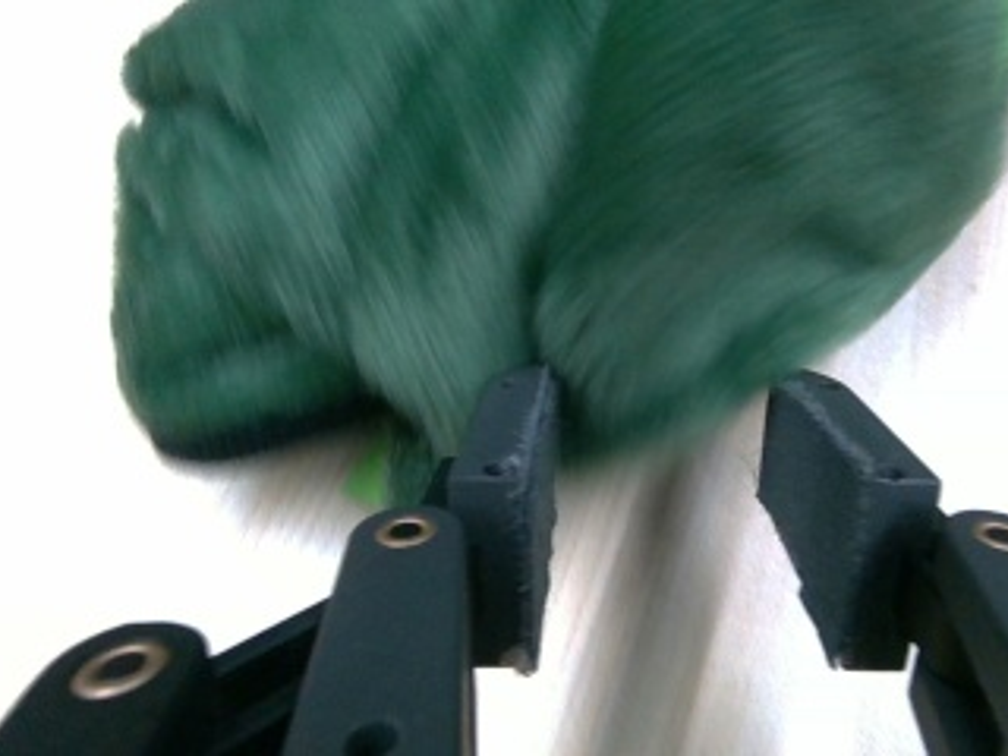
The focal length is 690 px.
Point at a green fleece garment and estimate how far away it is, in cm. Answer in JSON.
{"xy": [622, 190], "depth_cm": 9.2}
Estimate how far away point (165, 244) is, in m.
0.120
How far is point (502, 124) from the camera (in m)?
0.115
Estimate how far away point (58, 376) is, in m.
0.149
